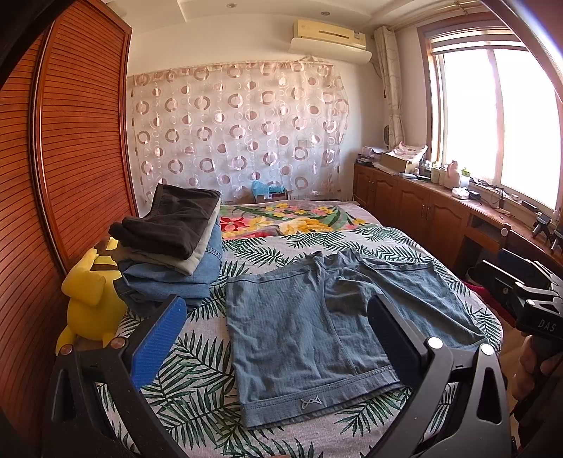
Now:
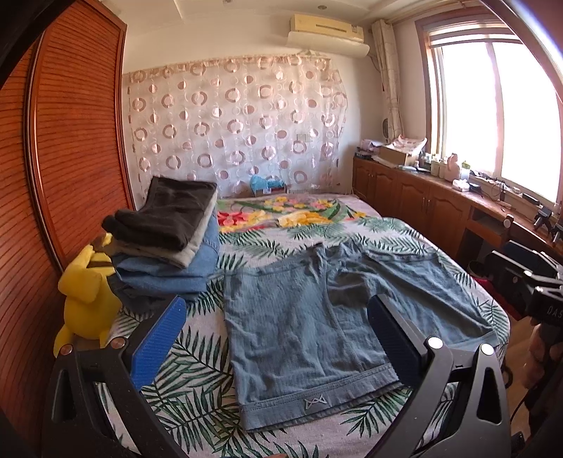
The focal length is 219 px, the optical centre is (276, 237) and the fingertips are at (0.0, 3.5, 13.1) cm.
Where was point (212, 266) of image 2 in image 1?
[215, 273]
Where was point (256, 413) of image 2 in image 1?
[256, 412]
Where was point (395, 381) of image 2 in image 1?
[387, 384]
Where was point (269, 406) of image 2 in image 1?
[268, 405]
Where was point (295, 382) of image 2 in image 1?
[292, 383]
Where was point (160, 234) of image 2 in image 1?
[166, 242]
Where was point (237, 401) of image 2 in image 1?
[239, 400]
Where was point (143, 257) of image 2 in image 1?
[150, 263]
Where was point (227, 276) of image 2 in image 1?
[229, 283]
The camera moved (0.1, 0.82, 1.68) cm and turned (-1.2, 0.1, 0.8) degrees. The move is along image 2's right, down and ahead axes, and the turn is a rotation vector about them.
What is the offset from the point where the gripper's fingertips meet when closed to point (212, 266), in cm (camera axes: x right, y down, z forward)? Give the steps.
Match in image 1: (215, 273)
Lens distortion: small
Without the rotation = (215, 273) rotated by (1.2, -0.1, -0.8) degrees = (215, 269)
Shift in x = 215 − 212 = 3 px, too small to triangulate
Depth by eye ≈ 34.0 cm
Right of the camera ≈ -10.4 cm
Down from the camera ≈ 4.7 cm
Offset = (right, down, depth) − fingertips = (-10.4, 4.7, 34.0) − (0.0, 3.5, 13.1) = (-10.4, 1.2, 20.9) cm
Is that point where the fingertips would close? no
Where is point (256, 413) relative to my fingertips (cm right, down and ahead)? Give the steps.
Match in image 1: (256, 412)
Lens distortion: too large to triangulate
Depth by eye ≈ 16.1 cm
Right of the camera ≈ -1.9 cm
Down from the camera ≈ 17.2 cm
Offset = (right, down, depth) − fingertips = (-1.9, 17.2, 16.1) − (0.0, 3.5, 13.1) = (-1.9, 13.7, 3.0) cm
Is that point where the fingertips would close? no
